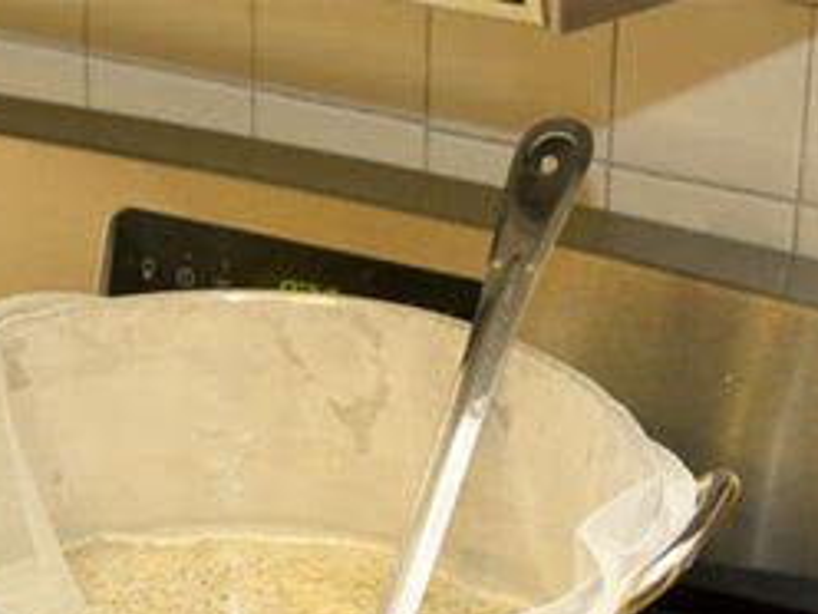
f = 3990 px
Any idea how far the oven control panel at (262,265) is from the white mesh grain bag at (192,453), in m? 0.19 metres.
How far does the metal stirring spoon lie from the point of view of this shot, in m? 1.76 metres.
